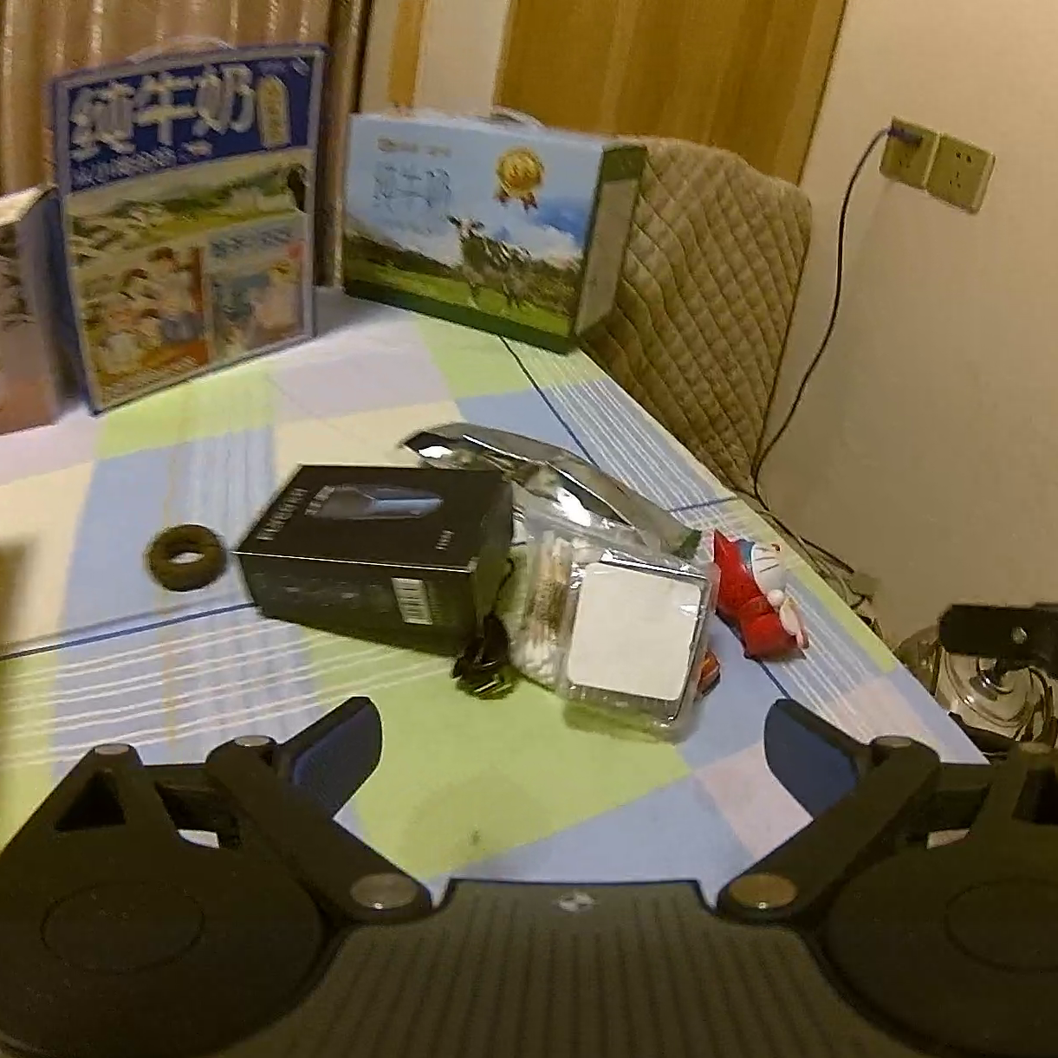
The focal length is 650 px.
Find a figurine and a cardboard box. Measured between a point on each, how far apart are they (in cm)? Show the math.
Figurine: at (757, 607), depth ≈ 33.5 cm
Cardboard box: at (488, 224), depth ≈ 53.9 cm
Difference in the image plane ≈ 37.4 cm
Depth difference = 53.9 - 33.5 = 20.4 cm
Total distance = √(difference in the image plane² + depth difference²) = √(37.4² + 20.4²) = 42.6 cm
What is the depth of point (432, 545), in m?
0.284
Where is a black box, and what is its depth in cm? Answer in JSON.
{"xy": [382, 553], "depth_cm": 28.1}
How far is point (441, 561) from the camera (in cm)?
27.7
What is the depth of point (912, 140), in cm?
65.9
